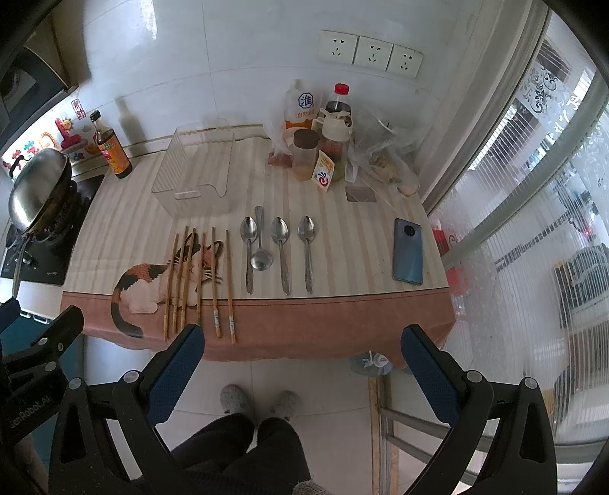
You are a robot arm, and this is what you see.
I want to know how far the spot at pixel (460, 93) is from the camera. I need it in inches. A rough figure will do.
Looks like 14 in.
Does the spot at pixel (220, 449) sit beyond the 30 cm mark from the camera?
Yep.
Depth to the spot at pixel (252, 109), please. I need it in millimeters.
It's roughly 523 mm from the lens.
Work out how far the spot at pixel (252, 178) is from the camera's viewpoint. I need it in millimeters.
534 mm.
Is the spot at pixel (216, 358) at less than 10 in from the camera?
Nope.
